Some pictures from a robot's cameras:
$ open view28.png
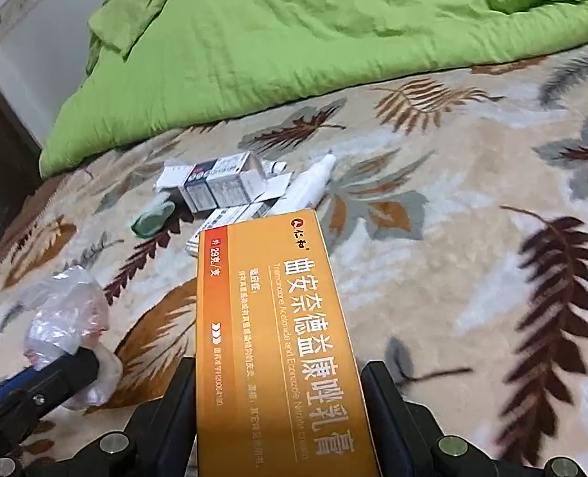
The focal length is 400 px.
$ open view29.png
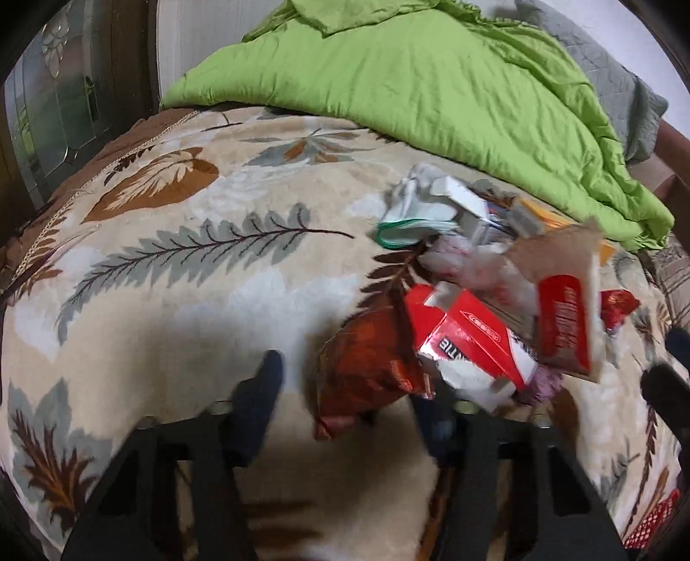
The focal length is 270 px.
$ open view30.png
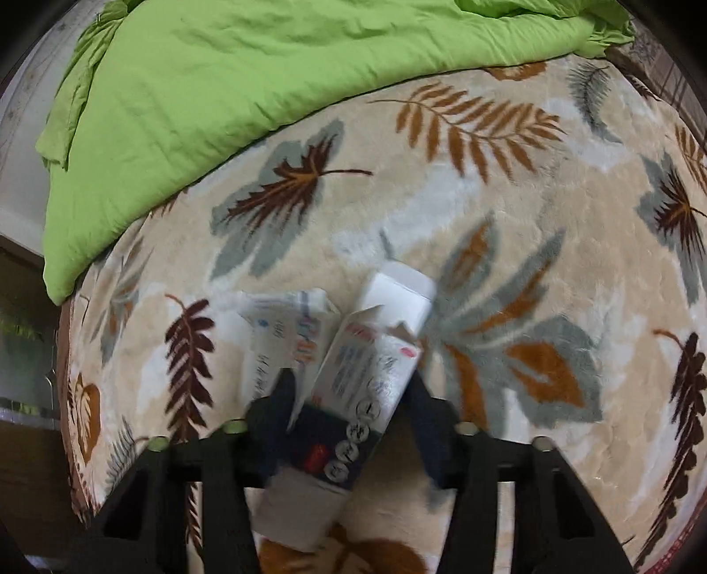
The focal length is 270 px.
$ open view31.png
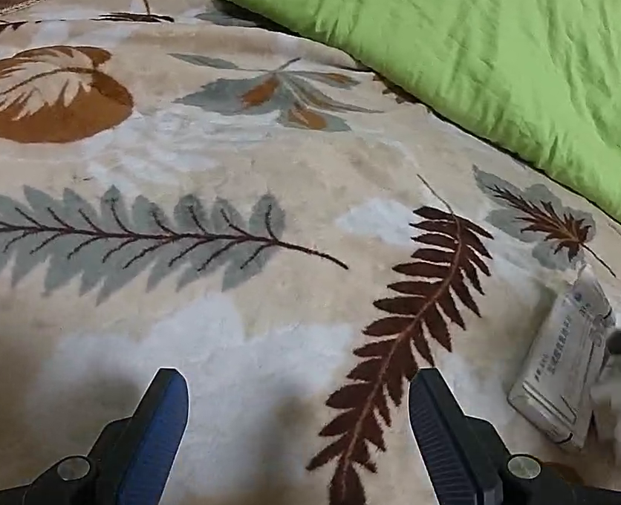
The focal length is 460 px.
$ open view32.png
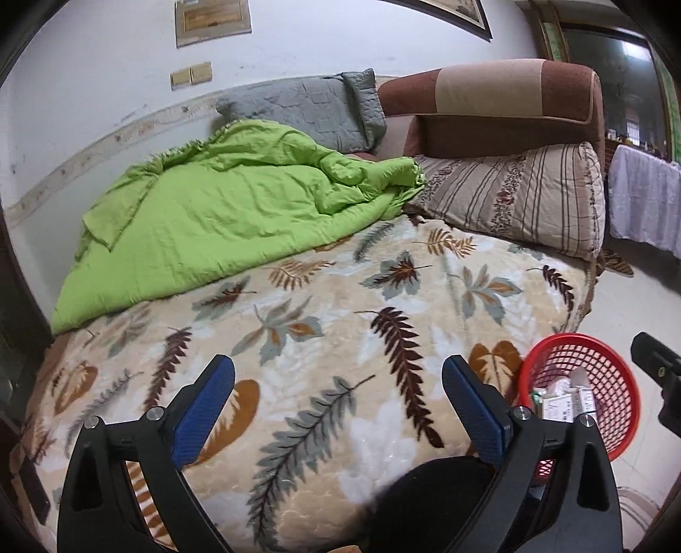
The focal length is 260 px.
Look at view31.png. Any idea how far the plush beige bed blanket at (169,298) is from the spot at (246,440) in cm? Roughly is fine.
~7 cm
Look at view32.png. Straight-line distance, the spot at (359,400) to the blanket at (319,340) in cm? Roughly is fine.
~12 cm
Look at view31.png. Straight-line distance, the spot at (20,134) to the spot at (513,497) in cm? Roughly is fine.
~27 cm
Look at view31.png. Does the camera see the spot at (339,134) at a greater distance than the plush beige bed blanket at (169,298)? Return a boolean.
true
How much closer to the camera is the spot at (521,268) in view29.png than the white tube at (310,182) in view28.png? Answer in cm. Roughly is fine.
21 cm
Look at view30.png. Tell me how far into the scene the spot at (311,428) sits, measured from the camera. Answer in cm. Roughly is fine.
~10 cm
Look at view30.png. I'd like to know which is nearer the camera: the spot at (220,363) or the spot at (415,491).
the spot at (415,491)
